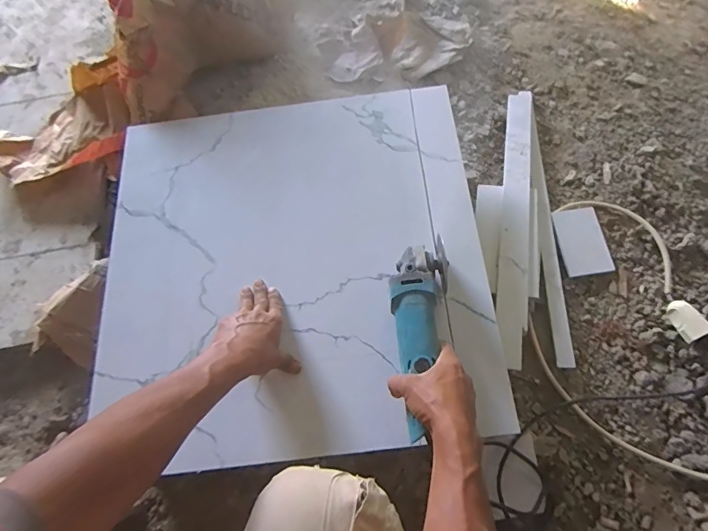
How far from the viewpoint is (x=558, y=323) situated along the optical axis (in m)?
0.678

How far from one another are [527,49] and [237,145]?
702mm

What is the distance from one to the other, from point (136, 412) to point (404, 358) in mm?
298

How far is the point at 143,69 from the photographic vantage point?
0.863 metres

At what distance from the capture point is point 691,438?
2.033 ft

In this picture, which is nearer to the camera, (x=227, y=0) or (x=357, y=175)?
(x=357, y=175)

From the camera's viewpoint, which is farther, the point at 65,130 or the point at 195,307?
the point at 65,130

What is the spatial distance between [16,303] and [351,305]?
634 millimetres

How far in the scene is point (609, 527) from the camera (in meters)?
0.589

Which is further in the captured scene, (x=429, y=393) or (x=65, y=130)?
(x=65, y=130)

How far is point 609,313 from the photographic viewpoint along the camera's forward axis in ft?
2.286

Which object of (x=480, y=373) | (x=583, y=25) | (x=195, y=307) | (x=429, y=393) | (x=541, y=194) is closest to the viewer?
(x=429, y=393)

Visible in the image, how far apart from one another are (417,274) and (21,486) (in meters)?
0.429

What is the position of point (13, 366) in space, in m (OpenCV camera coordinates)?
(-0.599, 0.179, 0.778)

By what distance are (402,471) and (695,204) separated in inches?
28.99

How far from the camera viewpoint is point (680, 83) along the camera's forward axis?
864mm

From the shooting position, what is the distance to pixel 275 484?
1.377ft

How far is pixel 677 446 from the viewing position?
0.619 meters

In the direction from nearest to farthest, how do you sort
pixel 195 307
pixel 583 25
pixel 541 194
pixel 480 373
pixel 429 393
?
pixel 429 393
pixel 480 373
pixel 195 307
pixel 541 194
pixel 583 25

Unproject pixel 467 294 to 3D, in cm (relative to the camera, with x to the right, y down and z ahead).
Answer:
(17.2, 4.4, 61.4)

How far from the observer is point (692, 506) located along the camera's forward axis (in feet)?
1.935

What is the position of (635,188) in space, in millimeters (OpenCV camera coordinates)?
(546, -150, 768)

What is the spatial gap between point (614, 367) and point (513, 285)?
21.7 centimetres
